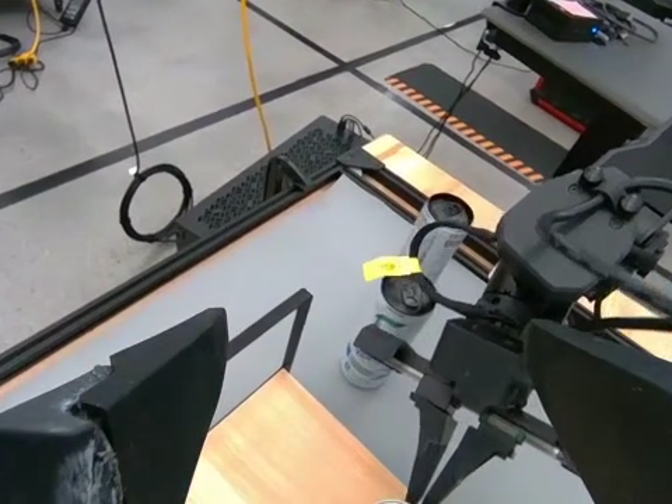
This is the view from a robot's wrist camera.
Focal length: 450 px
closer to camera (the spot at (0, 350) vs the spot at (405, 284)): spot at (405, 284)
estimated depth of the spot at (25, 224) (m): 1.53
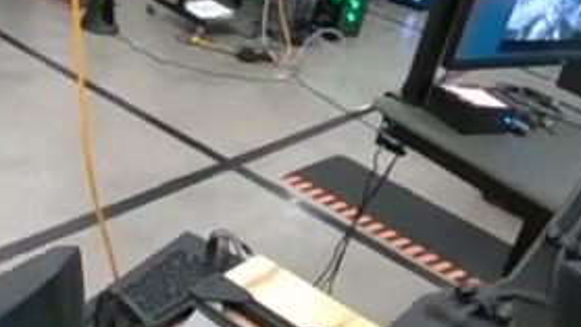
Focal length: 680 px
closer to camera (the spot at (90, 273) vs the spot at (363, 55)): spot at (90, 273)
estimated depth of the spot at (205, 65) (m): 4.07
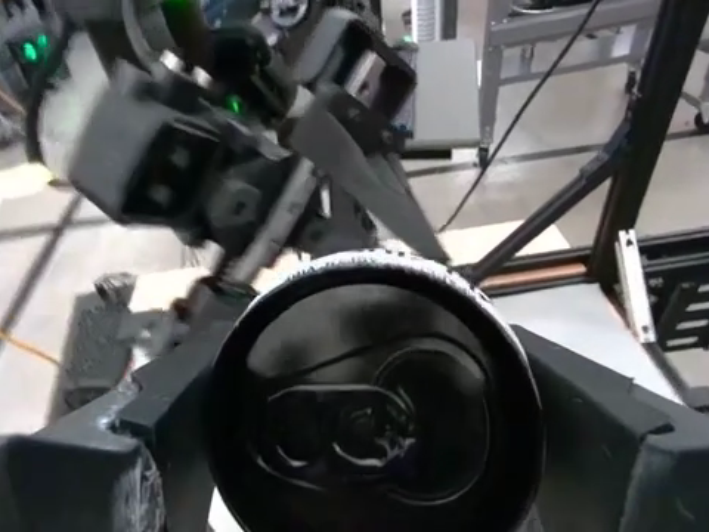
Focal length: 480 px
closer to camera (the spot at (300, 501) vs the spot at (149, 413)): spot at (149, 413)
estimated depth of the spot at (225, 173) (m): 0.21
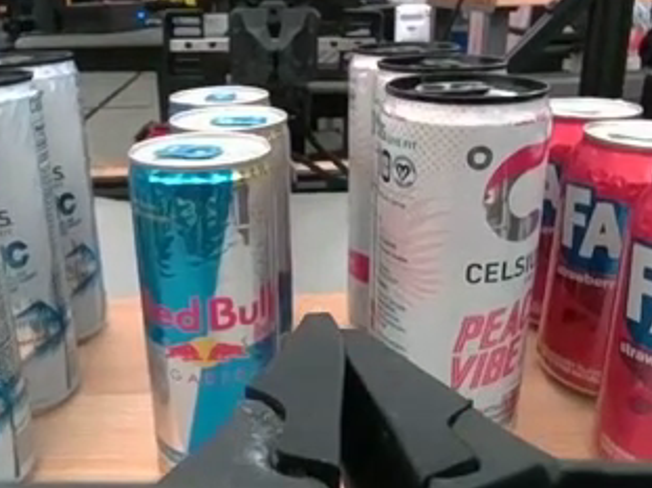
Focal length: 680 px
closer to camera (the spot at (147, 162) vs the spot at (581, 348)): spot at (147, 162)
estimated depth of the spot at (7, 321) (m): 0.26
